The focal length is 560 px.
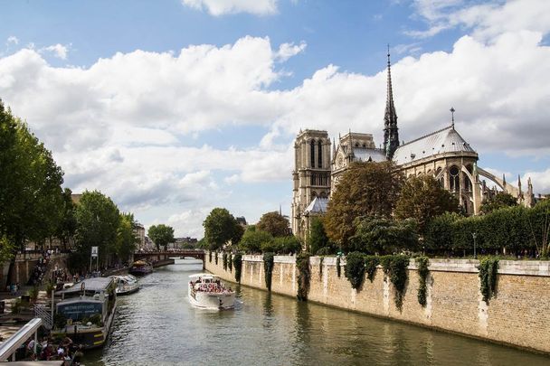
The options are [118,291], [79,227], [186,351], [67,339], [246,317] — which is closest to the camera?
[67,339]

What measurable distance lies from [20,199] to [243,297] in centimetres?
2835

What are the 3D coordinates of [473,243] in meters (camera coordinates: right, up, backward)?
(17.22, -5.26, -48.91)

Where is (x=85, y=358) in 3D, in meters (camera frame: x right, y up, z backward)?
(-9.45, -8.75, -28.12)

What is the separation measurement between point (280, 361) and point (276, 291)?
3449cm

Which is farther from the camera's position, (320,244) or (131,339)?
(320,244)

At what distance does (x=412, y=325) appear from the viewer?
36781mm

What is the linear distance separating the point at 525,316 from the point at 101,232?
60854 millimetres

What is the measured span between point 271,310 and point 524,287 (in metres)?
23.5

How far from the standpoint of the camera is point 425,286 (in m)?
36.2

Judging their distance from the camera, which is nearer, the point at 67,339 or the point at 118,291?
the point at 67,339

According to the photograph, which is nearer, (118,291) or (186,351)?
(186,351)

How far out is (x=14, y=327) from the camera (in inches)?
1137

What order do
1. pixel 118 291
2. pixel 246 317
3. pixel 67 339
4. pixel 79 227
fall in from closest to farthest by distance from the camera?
1. pixel 67 339
2. pixel 246 317
3. pixel 118 291
4. pixel 79 227

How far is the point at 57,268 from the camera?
64438 millimetres

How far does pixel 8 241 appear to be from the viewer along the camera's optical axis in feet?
110

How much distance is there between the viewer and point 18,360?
2078cm

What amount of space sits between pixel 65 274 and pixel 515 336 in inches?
2064

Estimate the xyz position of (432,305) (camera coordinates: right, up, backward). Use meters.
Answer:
(9.85, -7.62, -35.19)

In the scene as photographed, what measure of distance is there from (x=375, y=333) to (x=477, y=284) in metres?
6.94

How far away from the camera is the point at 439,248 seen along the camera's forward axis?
54469 mm

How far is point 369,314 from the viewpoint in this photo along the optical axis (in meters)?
42.0

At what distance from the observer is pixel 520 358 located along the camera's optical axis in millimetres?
26641
